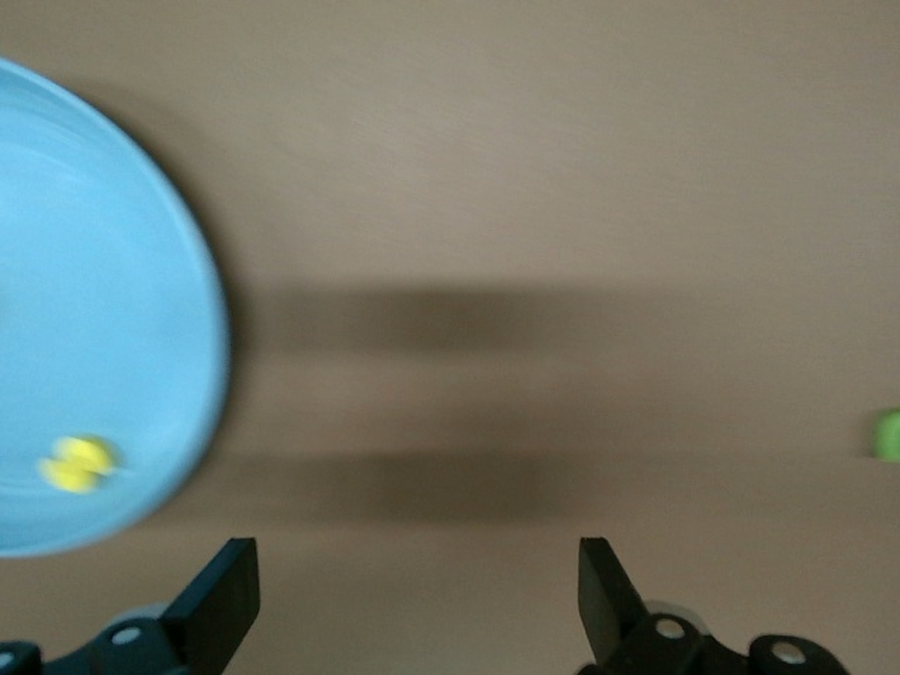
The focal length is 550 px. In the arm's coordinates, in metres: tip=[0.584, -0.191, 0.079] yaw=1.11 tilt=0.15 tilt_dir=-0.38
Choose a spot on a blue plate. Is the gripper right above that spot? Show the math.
Blue plate: at (83, 280)
Where the gripper would land: (429, 436)
Gap right in the picture ≈ -0.139 m
Gap up in the picture ≈ 0.076 m
Picture right, in the arm's axes = (cos(yaw), sin(yaw)) = (cos(1.11), sin(1.11)) = (0.445, 0.896)
Picture up, in the arm's axes = (-sin(yaw), cos(yaw)) = (-0.896, 0.445)
Move = gap right × picture right + gap up × picture up = -0.139 × (0.445, 0.896) + 0.076 × (-0.896, 0.445) = (-0.130, -0.091) m
Goal = tip + move = (0.584, -0.191) + (-0.130, -0.091) = (0.454, -0.282) m
Length of the move = √((-0.130)² + (-0.091)²) = 0.159 m
Lined up (within 0.02 m)? 0.159 ≥ 0.02, so no
